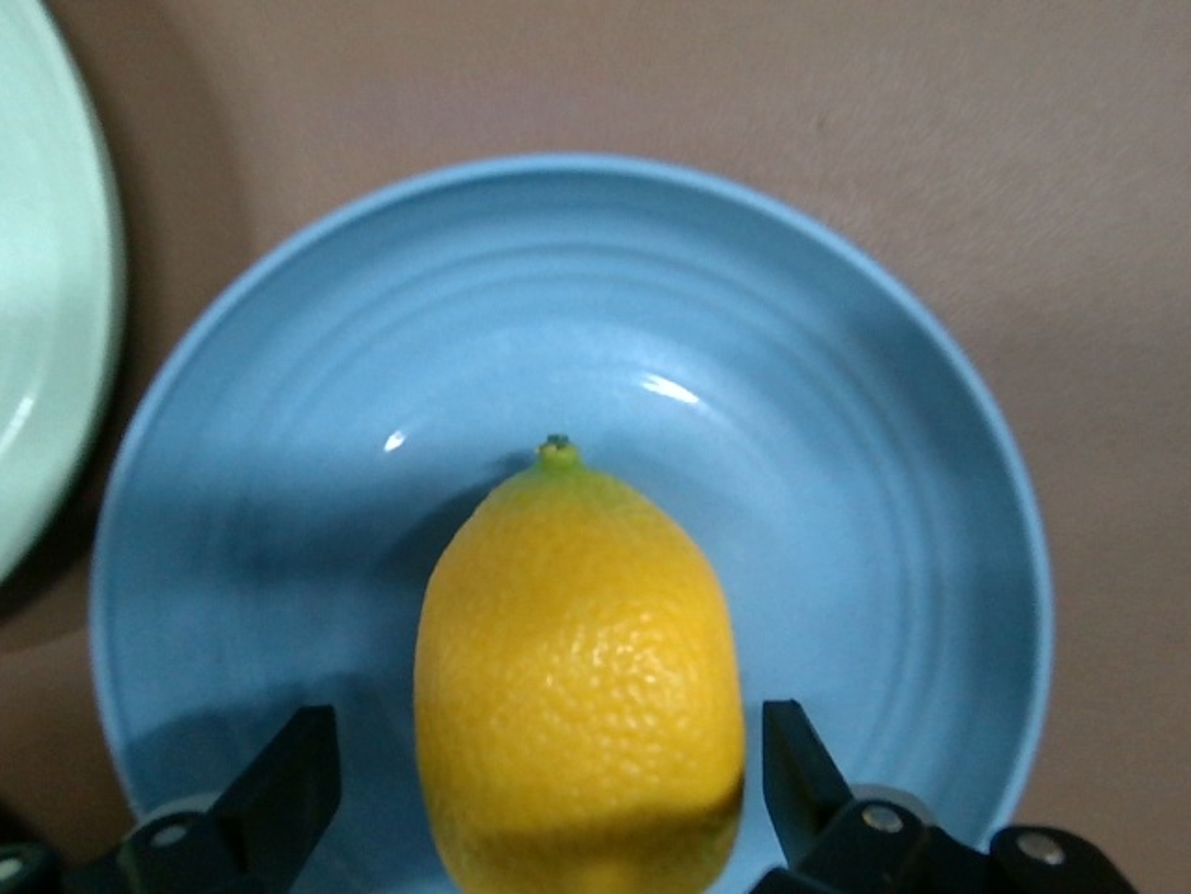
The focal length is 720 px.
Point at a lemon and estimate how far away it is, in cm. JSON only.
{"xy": [581, 717], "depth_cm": 10.3}
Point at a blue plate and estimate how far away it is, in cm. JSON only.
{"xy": [652, 311], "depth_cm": 14.9}
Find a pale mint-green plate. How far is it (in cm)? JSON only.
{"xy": [60, 213], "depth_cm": 14.5}
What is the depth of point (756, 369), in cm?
15.1
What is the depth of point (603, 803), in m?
0.10
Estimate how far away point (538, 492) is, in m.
0.12
